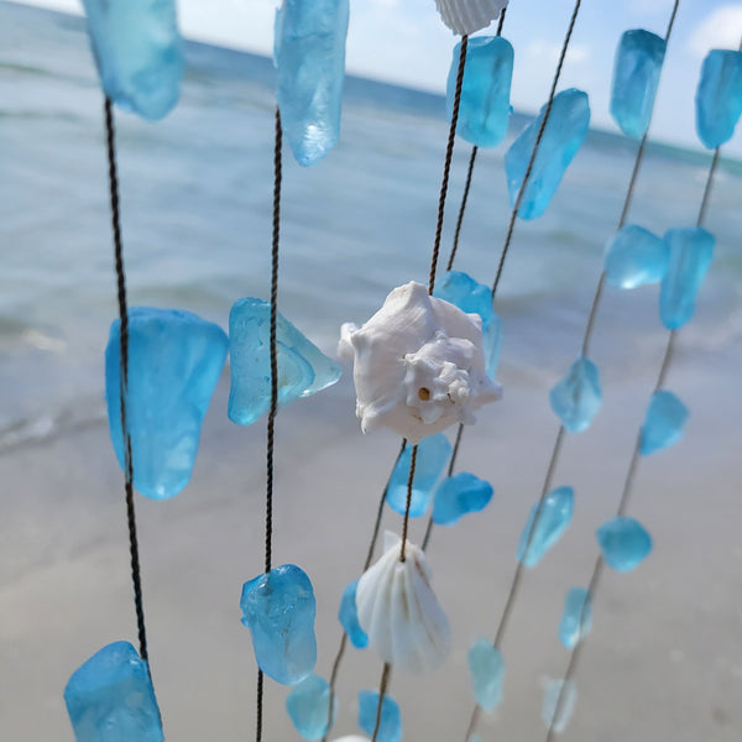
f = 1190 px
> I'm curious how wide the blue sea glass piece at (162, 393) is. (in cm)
2.2 cm
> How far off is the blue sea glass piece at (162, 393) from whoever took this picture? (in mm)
248 mm
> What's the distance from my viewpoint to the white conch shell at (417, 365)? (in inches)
10.1 in
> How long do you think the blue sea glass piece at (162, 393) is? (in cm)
4.0 cm
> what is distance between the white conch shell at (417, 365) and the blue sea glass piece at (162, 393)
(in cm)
5.4 cm
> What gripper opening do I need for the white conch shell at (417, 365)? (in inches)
1.3 in
